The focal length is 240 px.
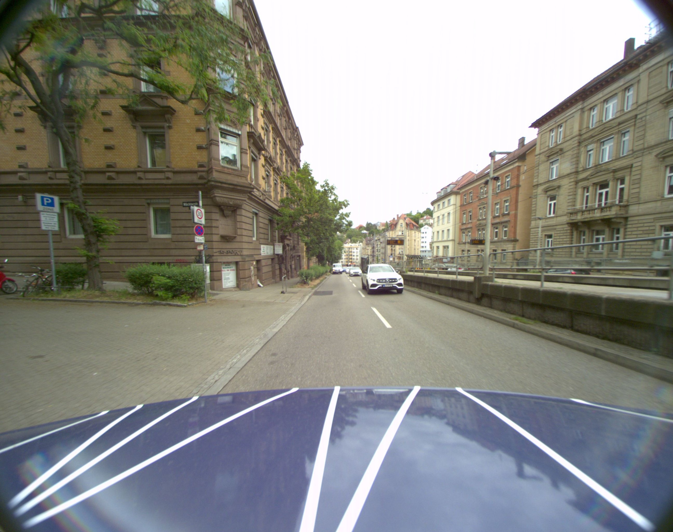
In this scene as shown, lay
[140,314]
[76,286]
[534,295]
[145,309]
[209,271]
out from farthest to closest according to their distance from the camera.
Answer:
[209,271] > [76,286] > [145,309] > [140,314] > [534,295]

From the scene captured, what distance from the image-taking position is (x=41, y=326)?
19.0 ft

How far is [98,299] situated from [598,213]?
3400 cm

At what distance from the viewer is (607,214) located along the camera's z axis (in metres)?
19.8

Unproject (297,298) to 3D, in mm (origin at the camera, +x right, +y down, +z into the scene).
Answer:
(-2015, 1471, 11697)

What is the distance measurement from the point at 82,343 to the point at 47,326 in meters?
2.06

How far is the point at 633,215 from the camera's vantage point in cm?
1853

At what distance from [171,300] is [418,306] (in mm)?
9211

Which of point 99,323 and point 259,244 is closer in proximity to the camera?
point 99,323

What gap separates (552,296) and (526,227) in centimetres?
3362

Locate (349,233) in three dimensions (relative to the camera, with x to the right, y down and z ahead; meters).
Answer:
(0.93, -2.84, 19.05)

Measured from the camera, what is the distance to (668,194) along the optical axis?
18.0 m

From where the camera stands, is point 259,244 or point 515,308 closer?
point 515,308

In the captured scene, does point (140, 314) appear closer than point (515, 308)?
No

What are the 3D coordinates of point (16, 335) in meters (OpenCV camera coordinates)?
(-6.91, 1.44, 5.08)

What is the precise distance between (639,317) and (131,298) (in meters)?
13.3

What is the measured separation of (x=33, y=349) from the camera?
14.6 feet

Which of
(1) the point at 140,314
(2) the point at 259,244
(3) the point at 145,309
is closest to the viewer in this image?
(1) the point at 140,314

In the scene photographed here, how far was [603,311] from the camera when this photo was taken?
153 inches

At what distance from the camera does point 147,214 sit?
1223cm

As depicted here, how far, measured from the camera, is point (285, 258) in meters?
21.9

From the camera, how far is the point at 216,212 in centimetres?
1217

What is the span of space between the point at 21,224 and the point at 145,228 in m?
6.37
